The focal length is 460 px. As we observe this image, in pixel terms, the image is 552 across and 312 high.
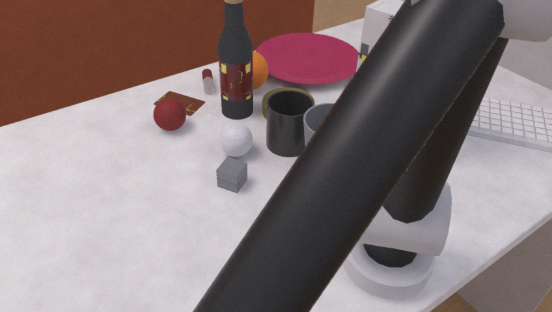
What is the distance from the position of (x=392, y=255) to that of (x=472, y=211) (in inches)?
8.29

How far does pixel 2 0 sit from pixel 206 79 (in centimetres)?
48.9

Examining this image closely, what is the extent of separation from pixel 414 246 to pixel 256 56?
511mm

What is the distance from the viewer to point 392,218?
0.503m

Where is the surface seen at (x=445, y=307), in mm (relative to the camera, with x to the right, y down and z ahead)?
(513, 460, 1380)

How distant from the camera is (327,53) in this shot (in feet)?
3.427

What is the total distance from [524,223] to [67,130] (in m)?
0.760

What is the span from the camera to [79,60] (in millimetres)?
1150

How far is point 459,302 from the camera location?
1395 mm

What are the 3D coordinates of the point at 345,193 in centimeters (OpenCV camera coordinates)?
(4.4, 2.4, 29.0)

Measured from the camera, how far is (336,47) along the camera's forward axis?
1.049 m

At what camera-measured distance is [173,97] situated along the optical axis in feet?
2.943

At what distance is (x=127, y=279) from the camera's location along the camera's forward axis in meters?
0.577

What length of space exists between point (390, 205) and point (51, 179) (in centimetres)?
52.2

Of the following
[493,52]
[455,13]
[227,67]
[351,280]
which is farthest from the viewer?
[227,67]

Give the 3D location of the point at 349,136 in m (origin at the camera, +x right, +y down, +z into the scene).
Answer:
(0.047, -0.012, 0.293)

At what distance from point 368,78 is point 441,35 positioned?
2.02 inches

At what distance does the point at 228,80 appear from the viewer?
794 mm

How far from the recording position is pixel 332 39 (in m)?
1.067

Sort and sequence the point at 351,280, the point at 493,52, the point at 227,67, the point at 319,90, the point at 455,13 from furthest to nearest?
the point at 319,90, the point at 227,67, the point at 351,280, the point at 493,52, the point at 455,13

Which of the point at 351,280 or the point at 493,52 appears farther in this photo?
the point at 351,280

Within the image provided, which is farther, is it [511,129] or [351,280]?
[511,129]

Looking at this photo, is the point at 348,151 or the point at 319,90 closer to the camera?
the point at 348,151
